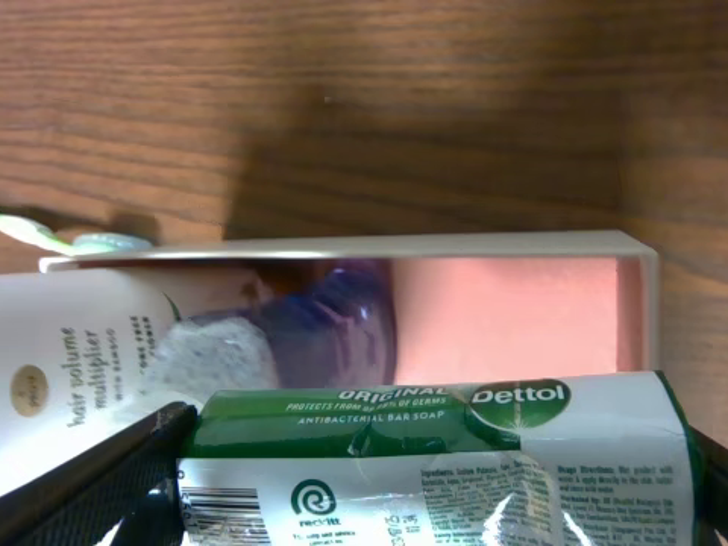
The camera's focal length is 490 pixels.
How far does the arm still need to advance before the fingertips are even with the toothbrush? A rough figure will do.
Roughly 19 cm
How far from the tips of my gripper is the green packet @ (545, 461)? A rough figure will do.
Roughly 3 cm
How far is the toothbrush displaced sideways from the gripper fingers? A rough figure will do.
Left by 23 cm
